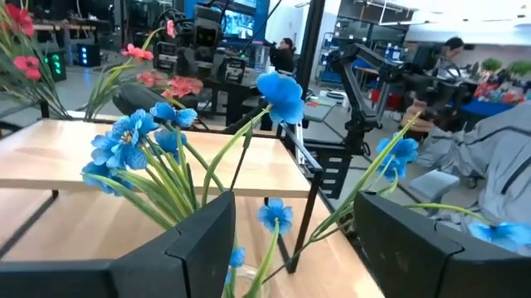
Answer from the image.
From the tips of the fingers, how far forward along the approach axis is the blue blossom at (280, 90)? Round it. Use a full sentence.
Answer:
The gripper's remaining advance to be level with the blue blossom at (280, 90) is 3in.
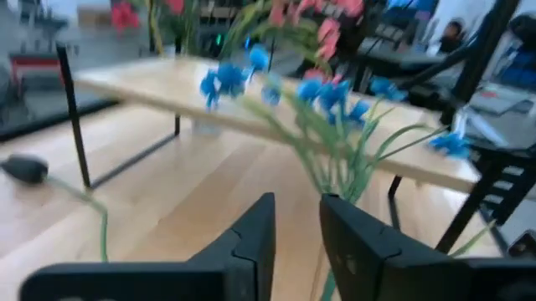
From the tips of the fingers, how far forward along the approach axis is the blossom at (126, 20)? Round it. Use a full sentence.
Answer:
The gripper's remaining advance to be level with the blossom at (126, 20) is 12in.
